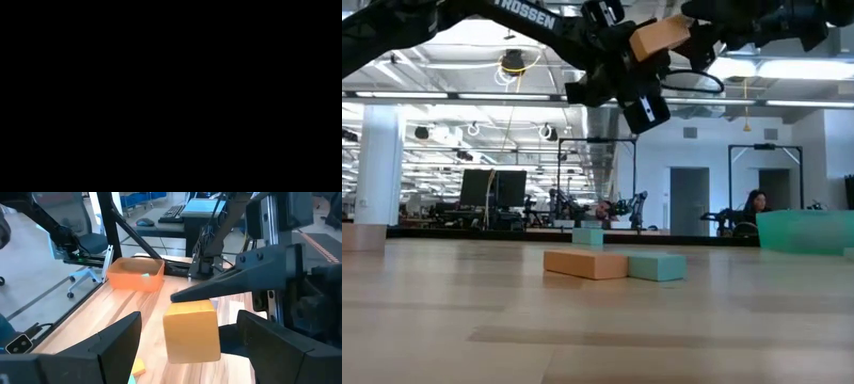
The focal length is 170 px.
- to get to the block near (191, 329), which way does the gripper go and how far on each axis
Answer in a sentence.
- Move 0 mm right, 0 mm down and 12 mm back.
